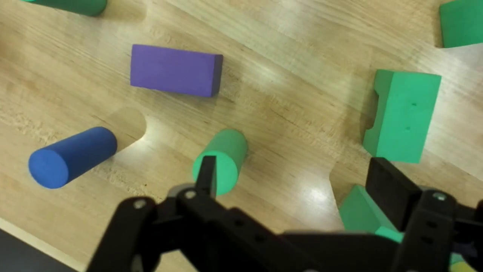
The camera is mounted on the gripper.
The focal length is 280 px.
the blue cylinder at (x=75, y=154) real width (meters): 0.04
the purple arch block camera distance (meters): 0.24
